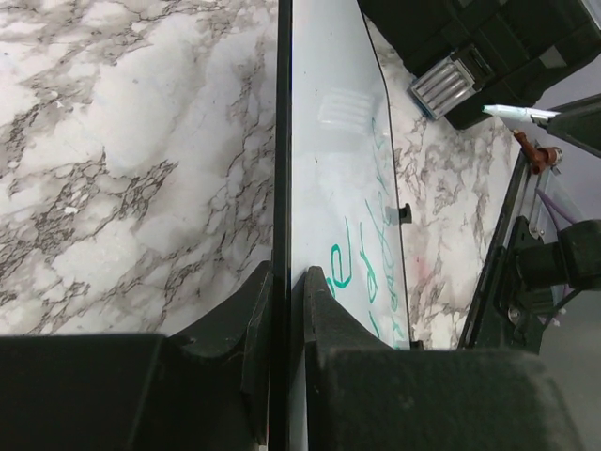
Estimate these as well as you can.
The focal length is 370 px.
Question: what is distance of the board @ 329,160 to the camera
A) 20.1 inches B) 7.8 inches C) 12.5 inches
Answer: B

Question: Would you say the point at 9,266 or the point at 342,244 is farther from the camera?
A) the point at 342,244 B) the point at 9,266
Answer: B

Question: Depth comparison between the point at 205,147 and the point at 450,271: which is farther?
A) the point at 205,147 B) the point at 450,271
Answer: B

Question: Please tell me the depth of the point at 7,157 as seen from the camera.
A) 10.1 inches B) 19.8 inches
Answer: A

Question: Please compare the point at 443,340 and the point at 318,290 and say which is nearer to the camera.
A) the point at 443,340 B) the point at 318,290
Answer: B

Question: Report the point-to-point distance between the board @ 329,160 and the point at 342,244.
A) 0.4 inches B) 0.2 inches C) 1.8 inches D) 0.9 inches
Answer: C

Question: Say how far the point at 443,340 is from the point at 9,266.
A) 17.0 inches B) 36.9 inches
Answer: A

